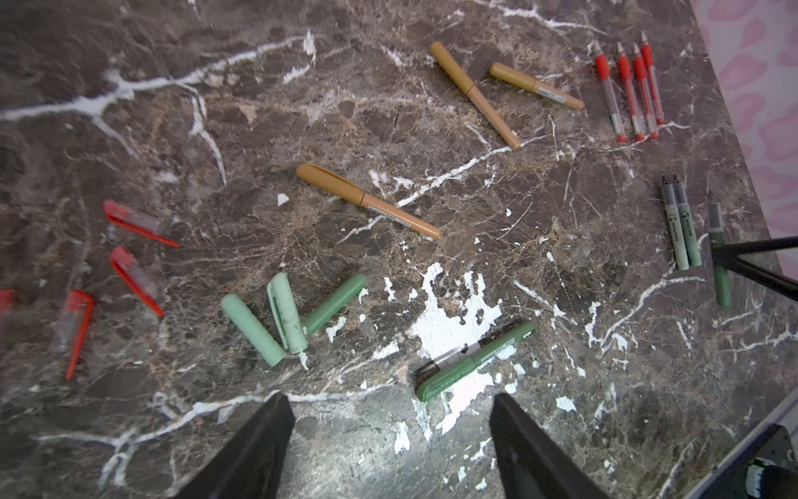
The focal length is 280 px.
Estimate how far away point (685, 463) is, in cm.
33.5
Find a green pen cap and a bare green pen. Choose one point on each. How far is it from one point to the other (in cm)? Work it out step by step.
Green pen cap: at (237, 310), depth ≈ 20.0 cm
Bare green pen: at (685, 215), depth ≈ 38.6 cm
Gap across the image ≈ 52.7 cm
Depth gap = 38.6 − 20.0 = 18.6 cm
Straight-line distance = √(gap across the image² + depth gap²) = √(52.7² + 18.6²) = 55.9 cm
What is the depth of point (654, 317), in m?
0.353
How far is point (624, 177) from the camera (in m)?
0.371
